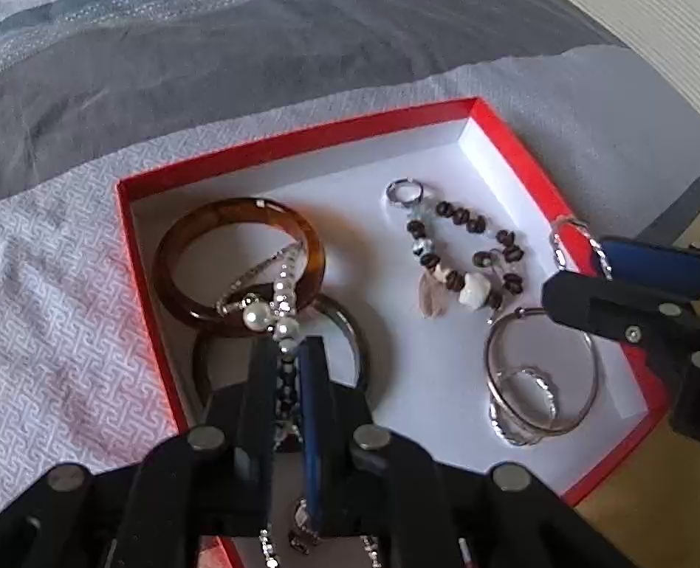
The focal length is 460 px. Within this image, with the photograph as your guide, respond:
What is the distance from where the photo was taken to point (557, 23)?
41.6 cm

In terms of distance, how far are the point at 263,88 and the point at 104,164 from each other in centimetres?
11.3

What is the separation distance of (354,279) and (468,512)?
0.509ft

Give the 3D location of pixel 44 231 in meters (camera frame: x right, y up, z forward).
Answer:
(-0.157, 0.024, 0.195)

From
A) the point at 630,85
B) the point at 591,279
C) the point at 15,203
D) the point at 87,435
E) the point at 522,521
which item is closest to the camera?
the point at 522,521

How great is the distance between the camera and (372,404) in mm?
193

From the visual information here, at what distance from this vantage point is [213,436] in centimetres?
7.8

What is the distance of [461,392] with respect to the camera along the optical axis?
20.3 centimetres

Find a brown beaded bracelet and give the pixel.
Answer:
[472,251]

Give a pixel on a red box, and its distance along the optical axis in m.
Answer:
(294, 136), 0.207 m

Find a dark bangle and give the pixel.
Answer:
(354,333)

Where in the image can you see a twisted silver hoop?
(569, 221)

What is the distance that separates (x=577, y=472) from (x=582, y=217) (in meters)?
0.16

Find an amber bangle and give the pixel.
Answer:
[176, 243]

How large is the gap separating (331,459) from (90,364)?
0.15 metres

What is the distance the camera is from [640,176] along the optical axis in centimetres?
30.2

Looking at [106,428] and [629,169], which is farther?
[629,169]

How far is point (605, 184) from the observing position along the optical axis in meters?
0.29

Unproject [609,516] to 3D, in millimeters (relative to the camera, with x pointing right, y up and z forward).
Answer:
(136, -122, 182)

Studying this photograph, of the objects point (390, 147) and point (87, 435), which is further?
point (390, 147)

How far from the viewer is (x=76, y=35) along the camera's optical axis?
0.904 ft

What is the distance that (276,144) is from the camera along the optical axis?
205mm

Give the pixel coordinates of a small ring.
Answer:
(404, 192)
